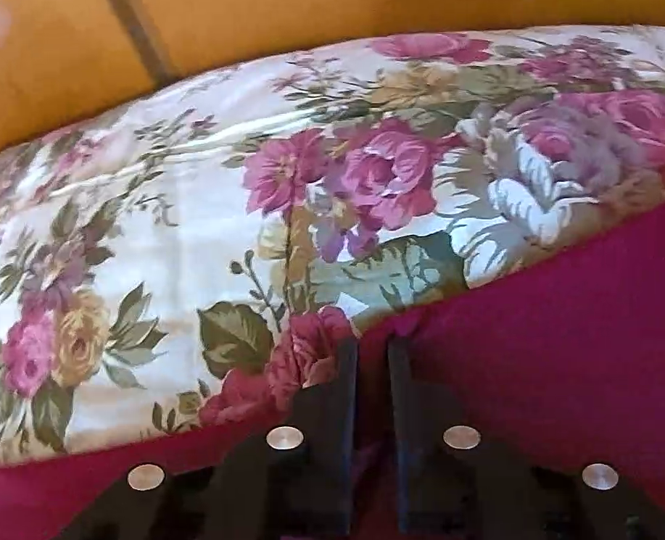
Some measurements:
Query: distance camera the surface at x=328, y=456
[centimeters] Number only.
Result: 7.5
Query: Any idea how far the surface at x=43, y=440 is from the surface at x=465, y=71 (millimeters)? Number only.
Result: 213
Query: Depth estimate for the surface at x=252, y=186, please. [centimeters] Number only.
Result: 14.9
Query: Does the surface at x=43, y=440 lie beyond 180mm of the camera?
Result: No.
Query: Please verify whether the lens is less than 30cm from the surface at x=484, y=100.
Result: Yes.
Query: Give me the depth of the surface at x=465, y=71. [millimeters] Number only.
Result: 167
